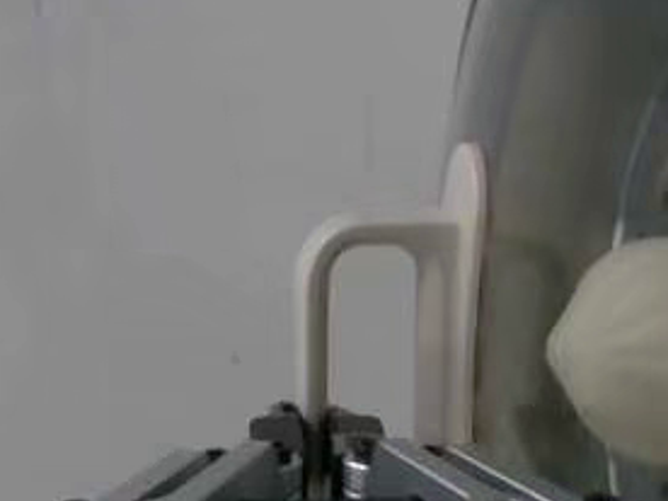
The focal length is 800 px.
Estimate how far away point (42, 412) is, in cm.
52.7
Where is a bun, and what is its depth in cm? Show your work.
Pixel: (652, 349)
Edge pixels: (651, 238), (651, 465)
Span in pixels = 465 − 238 = 227 px
Actual span ≈ 7.6 cm
Distance from the camera = focal length × actual span / span in pixels = 800 × 7.6 / 227 = 26.8 cm
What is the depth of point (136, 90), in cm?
50.8
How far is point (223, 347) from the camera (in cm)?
52.7
